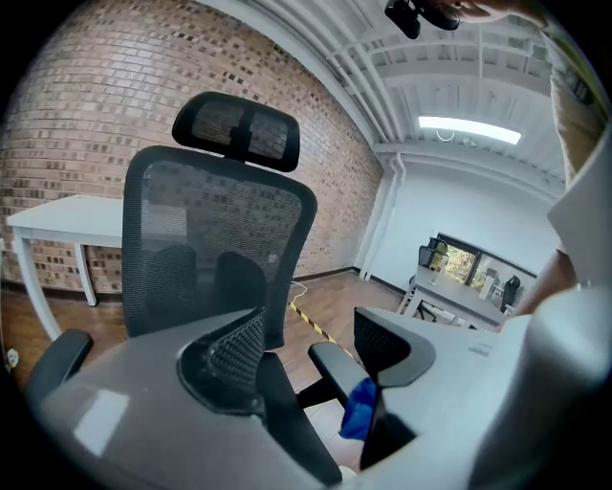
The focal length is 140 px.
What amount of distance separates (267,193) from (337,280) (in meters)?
2.239

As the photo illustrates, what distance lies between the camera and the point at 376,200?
2913mm

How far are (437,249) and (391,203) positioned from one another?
1313 millimetres

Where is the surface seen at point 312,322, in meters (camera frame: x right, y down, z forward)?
(0.034, 0.781, 1.234)

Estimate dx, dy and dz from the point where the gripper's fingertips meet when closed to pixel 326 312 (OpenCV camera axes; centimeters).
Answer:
(18.7, 74.2, 135.2)

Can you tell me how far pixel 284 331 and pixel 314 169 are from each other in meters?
1.606

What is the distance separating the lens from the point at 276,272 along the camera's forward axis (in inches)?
15.00

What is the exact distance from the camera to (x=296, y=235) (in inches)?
16.06

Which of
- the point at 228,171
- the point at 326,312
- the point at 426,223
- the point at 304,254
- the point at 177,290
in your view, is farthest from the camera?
the point at 426,223

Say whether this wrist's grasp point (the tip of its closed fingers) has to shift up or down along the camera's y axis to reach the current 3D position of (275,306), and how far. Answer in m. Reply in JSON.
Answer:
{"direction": "down", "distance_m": 0.134}

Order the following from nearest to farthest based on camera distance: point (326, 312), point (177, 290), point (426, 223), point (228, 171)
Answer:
point (177, 290) → point (228, 171) → point (326, 312) → point (426, 223)

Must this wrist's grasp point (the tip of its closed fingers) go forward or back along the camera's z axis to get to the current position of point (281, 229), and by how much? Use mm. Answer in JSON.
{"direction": "forward", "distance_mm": 278}

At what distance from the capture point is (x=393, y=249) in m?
2.576

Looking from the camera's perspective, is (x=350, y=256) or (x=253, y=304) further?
(x=350, y=256)

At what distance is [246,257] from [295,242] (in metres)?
0.141

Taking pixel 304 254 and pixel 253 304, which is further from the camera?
pixel 304 254

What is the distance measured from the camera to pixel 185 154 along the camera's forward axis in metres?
0.272

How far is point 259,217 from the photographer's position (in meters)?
0.361

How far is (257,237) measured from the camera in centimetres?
35.8

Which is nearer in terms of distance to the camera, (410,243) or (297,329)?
(297,329)

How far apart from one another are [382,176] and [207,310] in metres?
3.525

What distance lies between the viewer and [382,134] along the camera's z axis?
6.455 ft

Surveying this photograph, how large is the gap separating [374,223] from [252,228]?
301.3 cm

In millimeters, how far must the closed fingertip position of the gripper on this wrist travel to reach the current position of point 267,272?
287

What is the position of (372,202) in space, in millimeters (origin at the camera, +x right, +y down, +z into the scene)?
(1357, -783, 2880)

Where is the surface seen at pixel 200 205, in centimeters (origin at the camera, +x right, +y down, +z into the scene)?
(-25.8, -8.1, 29.3)

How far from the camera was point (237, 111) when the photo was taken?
0.284 metres
